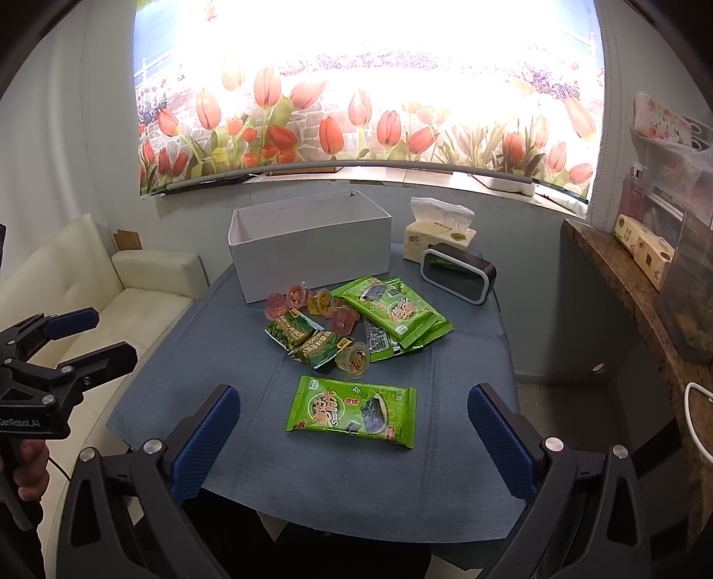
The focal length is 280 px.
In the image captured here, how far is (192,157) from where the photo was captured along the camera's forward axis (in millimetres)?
644

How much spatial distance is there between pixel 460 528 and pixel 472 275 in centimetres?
37.9

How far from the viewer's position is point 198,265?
3.134 feet

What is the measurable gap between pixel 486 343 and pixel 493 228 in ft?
1.362

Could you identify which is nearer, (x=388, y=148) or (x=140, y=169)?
(x=388, y=148)

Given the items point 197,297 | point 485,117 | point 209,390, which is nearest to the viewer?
point 209,390

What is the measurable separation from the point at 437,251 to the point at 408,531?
17.02 inches

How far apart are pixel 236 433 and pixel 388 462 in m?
0.182

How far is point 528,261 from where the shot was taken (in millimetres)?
673

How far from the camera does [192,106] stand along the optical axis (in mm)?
531

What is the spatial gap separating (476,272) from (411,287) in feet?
0.423

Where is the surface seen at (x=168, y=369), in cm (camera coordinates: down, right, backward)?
(9.8, -29.4, -35.9)

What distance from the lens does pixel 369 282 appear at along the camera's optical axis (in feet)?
1.421

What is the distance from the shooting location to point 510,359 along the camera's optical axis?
1.188ft

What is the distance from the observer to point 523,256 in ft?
2.192

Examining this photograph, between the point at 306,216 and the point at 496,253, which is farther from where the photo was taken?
the point at 496,253

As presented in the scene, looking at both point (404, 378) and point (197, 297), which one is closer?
point (404, 378)

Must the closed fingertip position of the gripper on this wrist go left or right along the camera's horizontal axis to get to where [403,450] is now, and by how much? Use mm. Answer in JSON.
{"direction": "right", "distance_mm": 57}

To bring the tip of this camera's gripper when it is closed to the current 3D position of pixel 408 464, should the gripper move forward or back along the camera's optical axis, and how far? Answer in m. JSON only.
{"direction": "forward", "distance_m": 0.129}

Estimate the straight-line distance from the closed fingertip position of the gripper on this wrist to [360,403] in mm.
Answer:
195

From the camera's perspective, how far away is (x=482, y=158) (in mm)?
561

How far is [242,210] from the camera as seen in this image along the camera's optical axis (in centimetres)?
55.8

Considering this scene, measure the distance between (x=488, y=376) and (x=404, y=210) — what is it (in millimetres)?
499

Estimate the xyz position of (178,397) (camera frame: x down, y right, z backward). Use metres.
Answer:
(0.129, -0.249, -0.321)

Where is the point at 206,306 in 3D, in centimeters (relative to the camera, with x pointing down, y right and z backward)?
(-0.2, -28.2, -47.7)

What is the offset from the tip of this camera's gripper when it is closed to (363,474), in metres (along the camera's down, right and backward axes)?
(0.141, 0.011, -0.123)

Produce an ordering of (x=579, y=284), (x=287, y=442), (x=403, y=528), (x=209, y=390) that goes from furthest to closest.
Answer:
(x=579, y=284), (x=209, y=390), (x=287, y=442), (x=403, y=528)
